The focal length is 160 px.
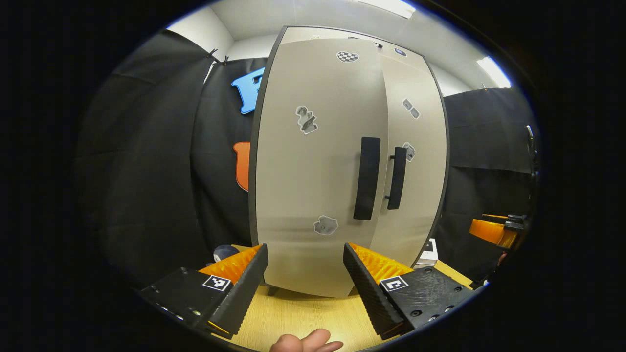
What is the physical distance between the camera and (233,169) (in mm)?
769

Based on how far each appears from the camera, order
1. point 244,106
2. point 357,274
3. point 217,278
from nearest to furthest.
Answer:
point 217,278 < point 357,274 < point 244,106

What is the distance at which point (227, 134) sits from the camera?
72.3 centimetres

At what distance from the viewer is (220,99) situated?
655 mm

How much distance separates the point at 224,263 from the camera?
0.091m

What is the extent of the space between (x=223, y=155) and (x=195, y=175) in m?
0.201

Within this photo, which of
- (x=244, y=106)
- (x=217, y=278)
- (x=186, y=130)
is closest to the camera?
(x=217, y=278)

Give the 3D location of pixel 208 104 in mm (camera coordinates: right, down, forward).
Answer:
(-569, -453, 622)

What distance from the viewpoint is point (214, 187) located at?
732 mm

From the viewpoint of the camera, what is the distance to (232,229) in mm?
801

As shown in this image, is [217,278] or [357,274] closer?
[217,278]

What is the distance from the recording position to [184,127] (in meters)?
0.546

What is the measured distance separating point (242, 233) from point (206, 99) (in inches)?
36.25

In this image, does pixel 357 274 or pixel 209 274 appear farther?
pixel 357 274

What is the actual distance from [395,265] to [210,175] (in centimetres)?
87.5

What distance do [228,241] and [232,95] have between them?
0.990 m

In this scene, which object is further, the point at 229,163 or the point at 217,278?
the point at 229,163

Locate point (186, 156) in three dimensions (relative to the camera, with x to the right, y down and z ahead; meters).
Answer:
(-0.626, -0.121, 0.585)

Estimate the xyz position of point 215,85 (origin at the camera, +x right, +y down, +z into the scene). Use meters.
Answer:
(-0.558, -0.602, 0.614)

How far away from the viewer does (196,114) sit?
1.949ft

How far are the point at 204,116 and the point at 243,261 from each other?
2.837 ft

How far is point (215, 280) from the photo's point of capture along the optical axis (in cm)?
6.2

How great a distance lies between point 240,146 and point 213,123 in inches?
8.72
